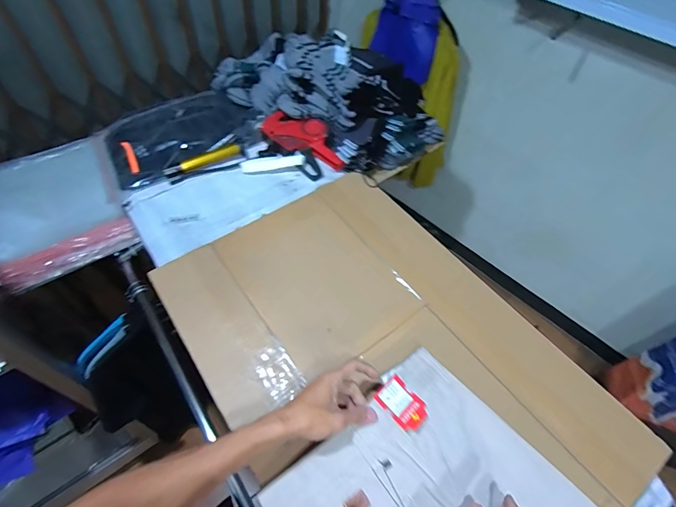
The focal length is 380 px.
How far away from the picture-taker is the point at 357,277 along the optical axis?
729mm

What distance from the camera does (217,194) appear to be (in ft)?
2.77

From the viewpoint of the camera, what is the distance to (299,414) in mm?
479

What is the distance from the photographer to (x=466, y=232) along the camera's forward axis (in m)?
1.98

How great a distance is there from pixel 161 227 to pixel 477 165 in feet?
4.95

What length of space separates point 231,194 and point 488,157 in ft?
4.41

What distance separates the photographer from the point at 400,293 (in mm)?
707

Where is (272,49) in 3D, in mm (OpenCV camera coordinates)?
(-191, -593, 1101)

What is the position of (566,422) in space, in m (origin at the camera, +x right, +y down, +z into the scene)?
(0.365, 0.269, 0.603)

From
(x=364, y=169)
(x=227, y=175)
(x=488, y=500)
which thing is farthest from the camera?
(x=364, y=169)

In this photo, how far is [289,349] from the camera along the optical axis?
64.1 cm

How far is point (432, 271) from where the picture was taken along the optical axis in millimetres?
717

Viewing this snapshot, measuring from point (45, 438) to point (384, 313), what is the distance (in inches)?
41.91

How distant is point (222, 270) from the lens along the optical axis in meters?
0.73

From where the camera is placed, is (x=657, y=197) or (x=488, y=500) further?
(x=657, y=197)

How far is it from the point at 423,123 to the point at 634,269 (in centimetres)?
107.2

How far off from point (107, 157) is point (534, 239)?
171.7cm

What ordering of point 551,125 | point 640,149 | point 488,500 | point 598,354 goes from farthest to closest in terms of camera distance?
1. point 598,354
2. point 551,125
3. point 640,149
4. point 488,500

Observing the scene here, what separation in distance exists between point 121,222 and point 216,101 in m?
0.43

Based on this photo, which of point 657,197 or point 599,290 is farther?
point 599,290

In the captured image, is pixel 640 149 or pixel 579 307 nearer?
pixel 640 149

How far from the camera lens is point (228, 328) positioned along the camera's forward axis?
653 mm

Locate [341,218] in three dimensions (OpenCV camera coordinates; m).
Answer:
(0.007, -0.075, 0.806)
